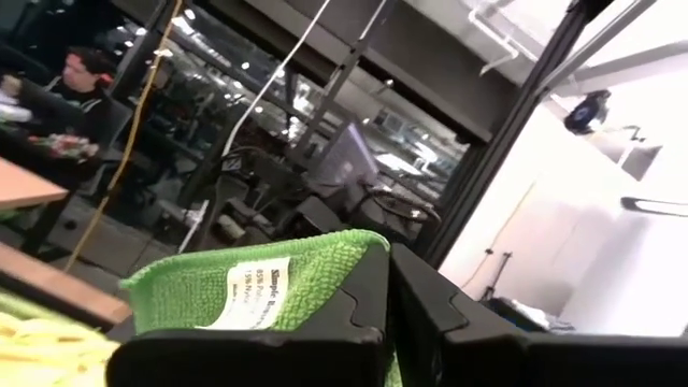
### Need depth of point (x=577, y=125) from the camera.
9.1 feet

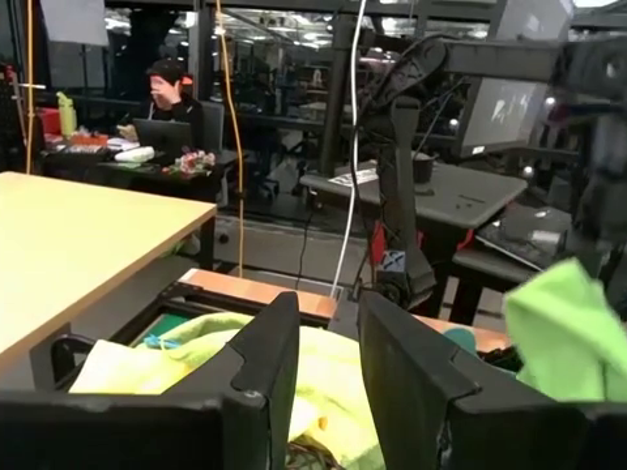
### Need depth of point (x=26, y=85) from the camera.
6.0 feet

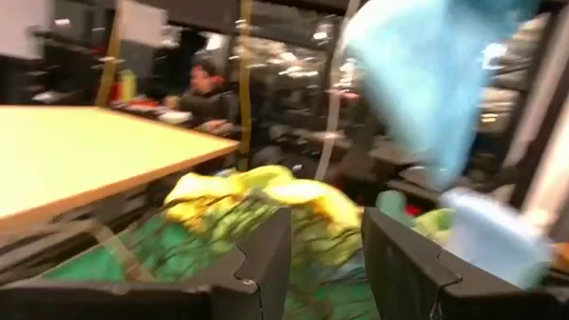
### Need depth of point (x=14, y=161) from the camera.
2.1 feet

